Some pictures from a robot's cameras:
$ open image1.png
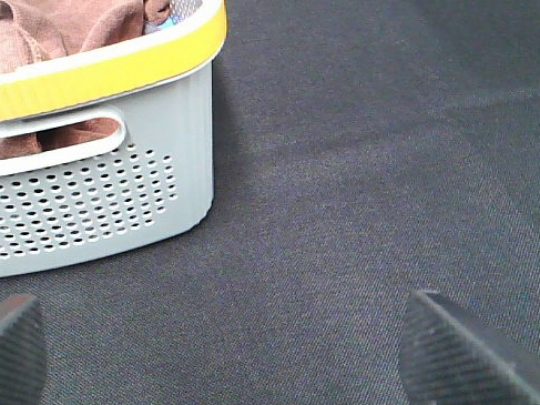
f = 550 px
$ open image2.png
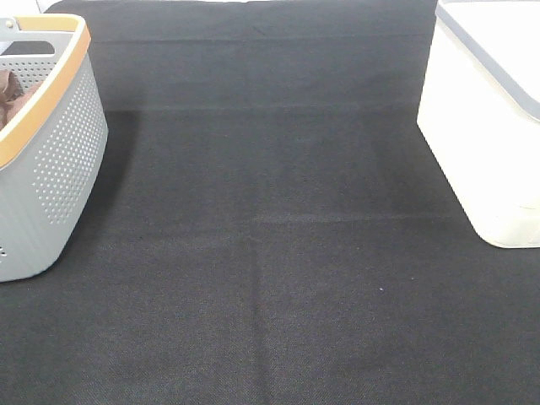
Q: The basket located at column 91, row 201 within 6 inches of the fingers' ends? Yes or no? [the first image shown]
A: No.
